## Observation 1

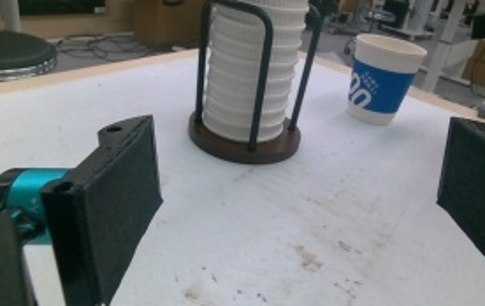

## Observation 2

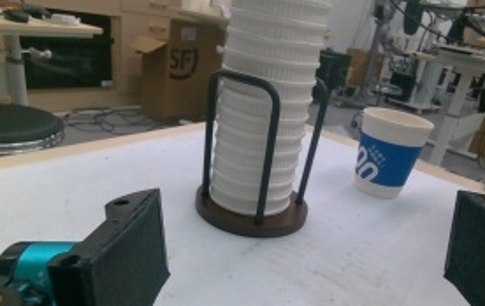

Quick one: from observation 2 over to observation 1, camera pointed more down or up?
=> down
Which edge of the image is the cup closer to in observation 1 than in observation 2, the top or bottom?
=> top
